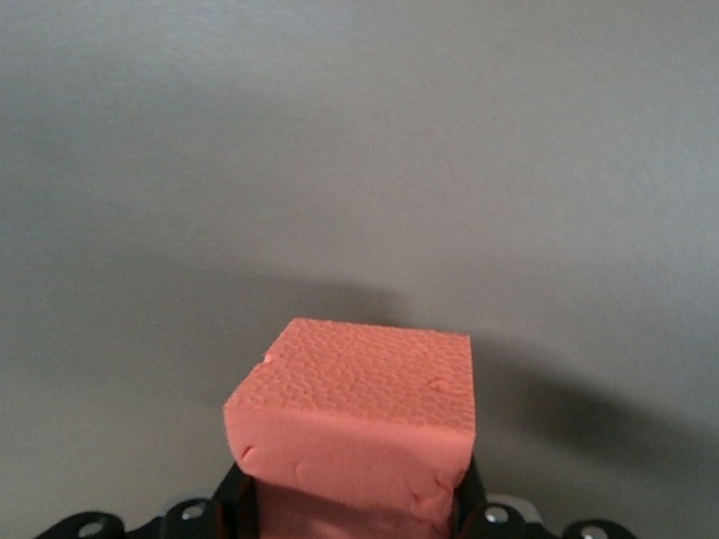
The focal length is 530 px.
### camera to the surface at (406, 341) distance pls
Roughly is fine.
17 cm.

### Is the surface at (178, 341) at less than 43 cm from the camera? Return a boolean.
True

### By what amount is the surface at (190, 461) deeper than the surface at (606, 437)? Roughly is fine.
4 cm.

